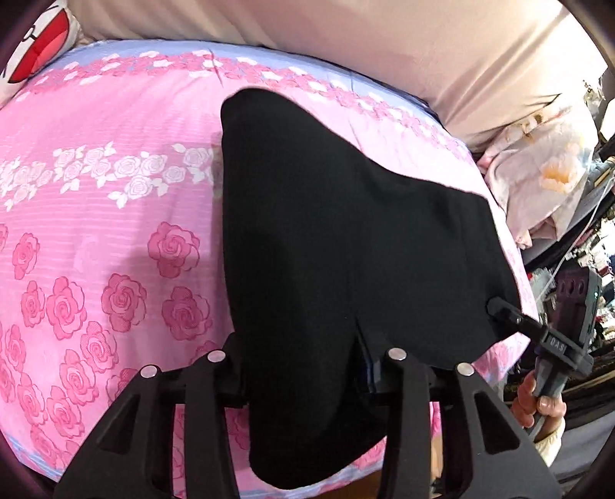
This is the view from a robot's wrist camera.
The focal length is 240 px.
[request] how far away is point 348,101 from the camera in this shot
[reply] Roughly 35.6 cm from the viewpoint.
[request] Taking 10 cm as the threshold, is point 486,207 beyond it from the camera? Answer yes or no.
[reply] yes
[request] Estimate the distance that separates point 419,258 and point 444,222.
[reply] I get 5.3 cm.
